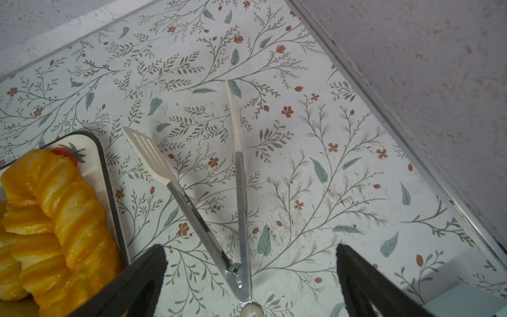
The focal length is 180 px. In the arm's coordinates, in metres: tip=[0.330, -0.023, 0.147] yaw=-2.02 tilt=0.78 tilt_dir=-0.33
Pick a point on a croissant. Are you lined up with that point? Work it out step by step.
Croissant: pixel (64, 249)
Where the gripper would land if lowered straight down: (262, 231)
Gap right in the image ~ -0.223 m
Gap up in the image ~ -0.015 m
Image right, in the arm's axes = (cos(yaw), sin(yaw)) = (cos(-2.02), sin(-2.02)) = (-0.434, -0.901)
Image up, in the arm's axes = (-sin(yaw), cos(yaw)) = (0.901, -0.434)
Move = gap right * image right + gap up * image up = -0.223 * (-0.434, -0.901) + (-0.015) * (0.901, -0.434) = (0.083, 0.207) m
New position = tip + move = (0.330, -0.023) + (0.083, 0.207) = (0.413, 0.184) m
Length of the move = sqrt(0.083**2 + 0.207**2) = 0.223 m
Lined up (within 0.02 m)? 0.223 >= 0.02, so no
